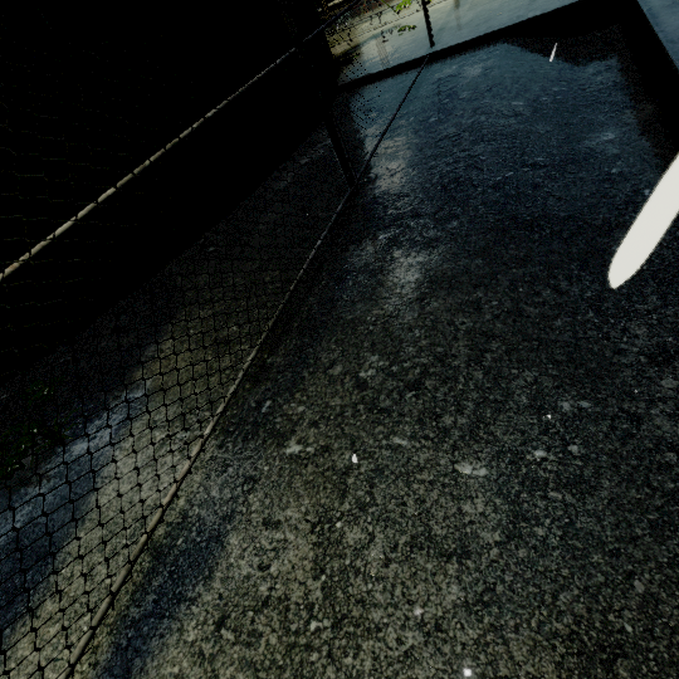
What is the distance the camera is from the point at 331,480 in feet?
7.07

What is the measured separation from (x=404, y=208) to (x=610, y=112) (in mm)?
2620

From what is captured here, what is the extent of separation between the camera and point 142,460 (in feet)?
9.16

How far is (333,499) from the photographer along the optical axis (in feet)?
6.82

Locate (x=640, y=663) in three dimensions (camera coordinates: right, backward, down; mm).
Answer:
(1036, -1449, 1110)

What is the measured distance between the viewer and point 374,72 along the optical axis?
7.53 meters

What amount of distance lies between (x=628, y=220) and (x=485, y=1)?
824 centimetres

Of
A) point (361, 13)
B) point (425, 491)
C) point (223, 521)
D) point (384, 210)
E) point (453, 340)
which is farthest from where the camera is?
point (361, 13)

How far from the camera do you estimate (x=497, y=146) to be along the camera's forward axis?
13.5 ft

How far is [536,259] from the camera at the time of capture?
2875 mm

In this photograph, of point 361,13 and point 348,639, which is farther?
point 361,13

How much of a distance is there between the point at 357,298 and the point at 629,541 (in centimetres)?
211

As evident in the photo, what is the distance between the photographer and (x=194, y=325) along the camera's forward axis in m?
3.79

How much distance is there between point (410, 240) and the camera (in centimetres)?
341

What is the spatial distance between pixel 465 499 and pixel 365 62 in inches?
372

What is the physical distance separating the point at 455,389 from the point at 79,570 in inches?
94.2

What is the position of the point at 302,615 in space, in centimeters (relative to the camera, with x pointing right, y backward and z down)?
(-16, -178, 117)

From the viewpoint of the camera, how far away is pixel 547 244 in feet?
9.71

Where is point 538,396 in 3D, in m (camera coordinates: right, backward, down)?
(1.10, -2.25, 0.31)

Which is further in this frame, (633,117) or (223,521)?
(633,117)

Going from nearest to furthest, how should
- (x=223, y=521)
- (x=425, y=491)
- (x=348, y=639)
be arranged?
(x=348, y=639) < (x=425, y=491) < (x=223, y=521)

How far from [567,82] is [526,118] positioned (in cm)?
129
